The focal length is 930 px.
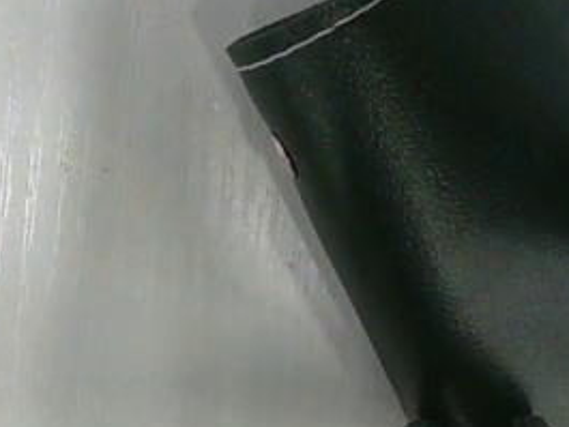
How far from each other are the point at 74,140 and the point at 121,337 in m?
0.03

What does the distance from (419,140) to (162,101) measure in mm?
35

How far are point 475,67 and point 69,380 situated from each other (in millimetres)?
71

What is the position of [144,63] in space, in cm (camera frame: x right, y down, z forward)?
(-1.7, -1.9, 13.2)

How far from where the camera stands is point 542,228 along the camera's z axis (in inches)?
5.45

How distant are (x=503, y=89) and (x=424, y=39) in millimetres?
14

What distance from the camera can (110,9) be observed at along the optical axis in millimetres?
130

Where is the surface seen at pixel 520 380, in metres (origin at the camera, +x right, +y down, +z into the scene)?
(0.037, 0.026, 0.142)

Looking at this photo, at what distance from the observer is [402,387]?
14.4 centimetres

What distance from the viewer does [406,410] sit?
0.15 metres

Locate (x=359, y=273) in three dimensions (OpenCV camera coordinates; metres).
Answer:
(0.011, 0.009, 0.137)

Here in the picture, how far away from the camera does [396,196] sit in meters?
0.13

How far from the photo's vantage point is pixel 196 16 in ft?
0.44

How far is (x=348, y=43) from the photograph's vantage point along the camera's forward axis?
127 millimetres

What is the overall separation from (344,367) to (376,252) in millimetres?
22

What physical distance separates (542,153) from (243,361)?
2.14 inches

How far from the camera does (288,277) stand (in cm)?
14.1

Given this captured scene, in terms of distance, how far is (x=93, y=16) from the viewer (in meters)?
0.13
